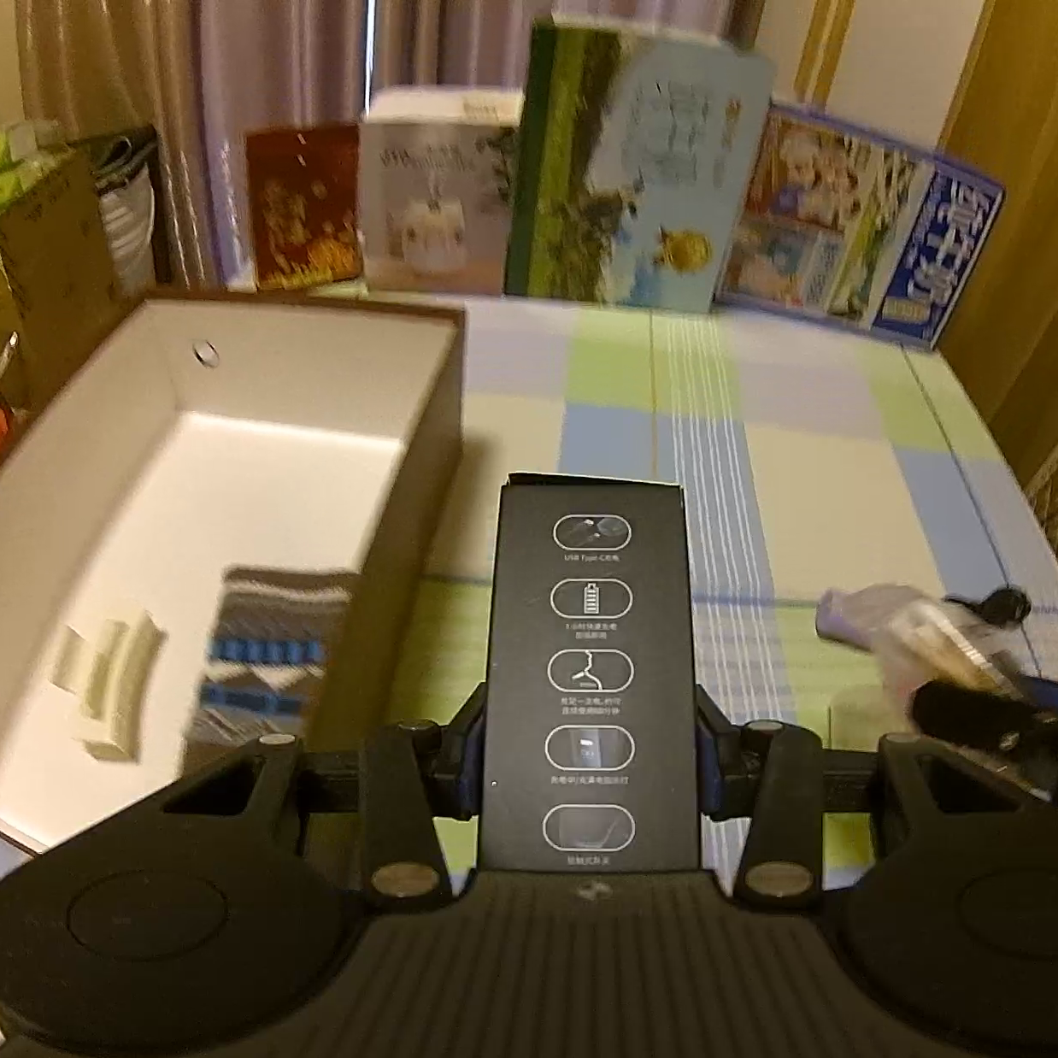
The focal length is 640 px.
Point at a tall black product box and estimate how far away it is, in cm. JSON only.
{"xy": [589, 650], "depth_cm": 11.9}
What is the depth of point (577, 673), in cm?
11.6
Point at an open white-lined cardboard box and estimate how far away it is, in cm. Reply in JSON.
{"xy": [208, 479], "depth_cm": 38.4}
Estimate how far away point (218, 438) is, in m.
0.41
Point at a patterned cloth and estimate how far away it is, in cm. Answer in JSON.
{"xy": [277, 650], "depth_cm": 29.3}
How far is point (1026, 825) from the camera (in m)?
0.06
